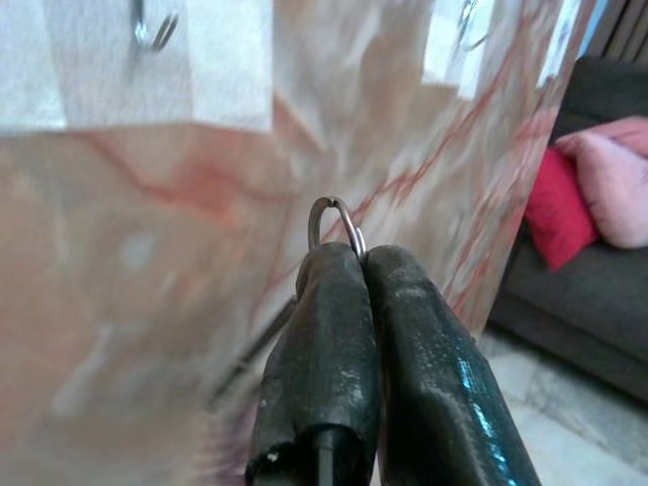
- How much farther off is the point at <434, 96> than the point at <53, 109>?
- 14.2 cm
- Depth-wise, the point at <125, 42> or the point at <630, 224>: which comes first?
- The point at <125, 42>
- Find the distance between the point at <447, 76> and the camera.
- 23.4 cm
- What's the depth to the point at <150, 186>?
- 11.3 cm
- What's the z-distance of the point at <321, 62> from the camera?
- 14.8 cm
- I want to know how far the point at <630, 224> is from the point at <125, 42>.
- 114.1 cm
